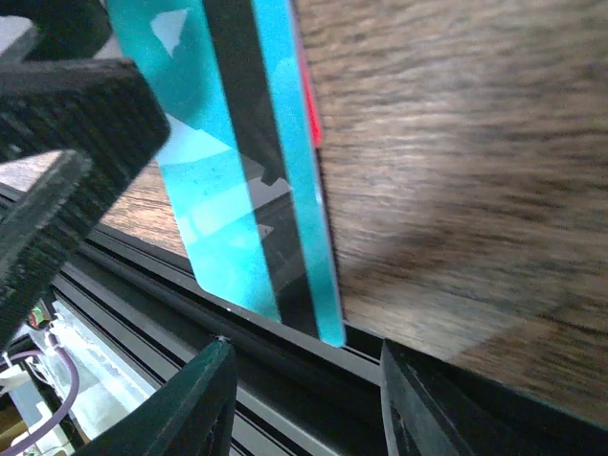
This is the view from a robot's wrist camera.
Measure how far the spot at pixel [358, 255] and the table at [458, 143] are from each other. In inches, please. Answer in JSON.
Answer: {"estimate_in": 1.1}
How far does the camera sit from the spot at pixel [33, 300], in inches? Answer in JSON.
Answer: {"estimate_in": 2.8}
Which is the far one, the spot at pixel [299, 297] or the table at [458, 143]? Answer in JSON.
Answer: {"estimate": "spot at pixel [299, 297]"}
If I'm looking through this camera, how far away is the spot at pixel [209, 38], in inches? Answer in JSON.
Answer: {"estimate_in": 2.7}
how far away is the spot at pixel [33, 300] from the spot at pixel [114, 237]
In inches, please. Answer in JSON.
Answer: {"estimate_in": 5.3}
